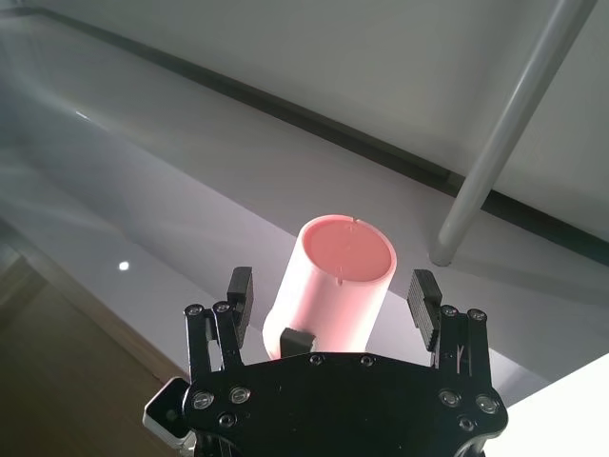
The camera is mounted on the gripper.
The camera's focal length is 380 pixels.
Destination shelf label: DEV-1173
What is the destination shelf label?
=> DEV-1173
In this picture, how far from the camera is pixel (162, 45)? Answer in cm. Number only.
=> 122.4
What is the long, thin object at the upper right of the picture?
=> It is a pale, straight pole or tube.
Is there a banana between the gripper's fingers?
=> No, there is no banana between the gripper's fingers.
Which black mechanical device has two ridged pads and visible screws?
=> A robot gripper
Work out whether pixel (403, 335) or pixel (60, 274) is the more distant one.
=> pixel (60, 274)
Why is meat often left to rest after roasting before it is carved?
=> Resting helps the meat hold on to its juices when it is cut.
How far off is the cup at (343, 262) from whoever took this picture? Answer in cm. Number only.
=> 18.3
